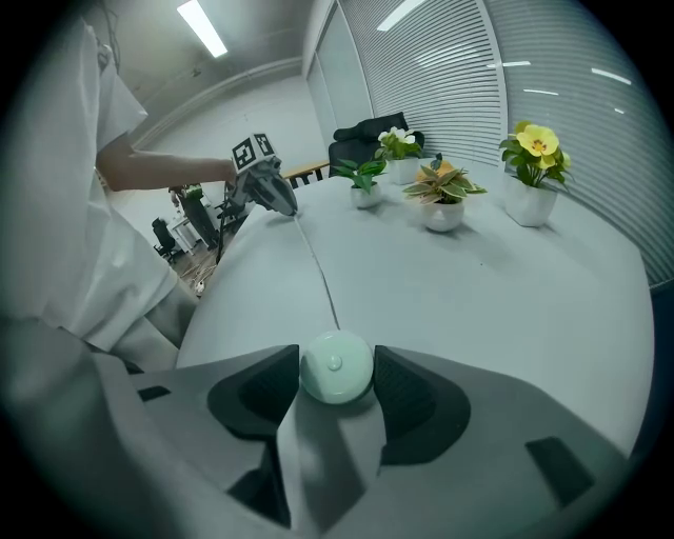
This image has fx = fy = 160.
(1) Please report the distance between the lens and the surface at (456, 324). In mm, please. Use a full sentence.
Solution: In this image, the depth of the surface at (456, 324) is roughly 105 mm.
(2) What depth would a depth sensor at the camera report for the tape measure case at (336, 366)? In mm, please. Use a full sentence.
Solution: The distance from the camera to the tape measure case at (336, 366) is 95 mm.
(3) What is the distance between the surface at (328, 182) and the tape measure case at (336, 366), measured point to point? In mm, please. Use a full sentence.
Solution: distance from the surface at (328, 182) to the tape measure case at (336, 366) is roughly 668 mm
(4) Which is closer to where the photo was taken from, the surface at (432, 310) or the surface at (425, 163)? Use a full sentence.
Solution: Looking at the surface at (432, 310) and the surface at (425, 163), the camera sits closer to the surface at (432, 310).
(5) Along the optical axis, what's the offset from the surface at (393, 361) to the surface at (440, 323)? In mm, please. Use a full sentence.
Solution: Measured from the camera, the surface at (440, 323) sits behind the surface at (393, 361) by 39 mm.
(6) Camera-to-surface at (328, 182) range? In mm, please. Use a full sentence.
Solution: The camera sees the surface at (328, 182) at a depth of 612 mm.
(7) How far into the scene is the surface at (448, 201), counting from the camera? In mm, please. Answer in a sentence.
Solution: The distance between the camera and the surface at (448, 201) comes out to 165 mm.
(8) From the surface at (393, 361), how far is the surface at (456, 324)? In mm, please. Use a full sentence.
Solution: As the crow flies, the surface at (393, 361) to the surface at (456, 324) is 76 mm.
